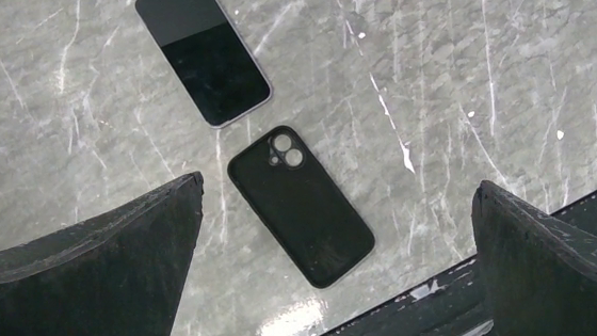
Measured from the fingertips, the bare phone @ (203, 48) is 0.34 m away.
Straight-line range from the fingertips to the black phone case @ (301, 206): 0.30 m.
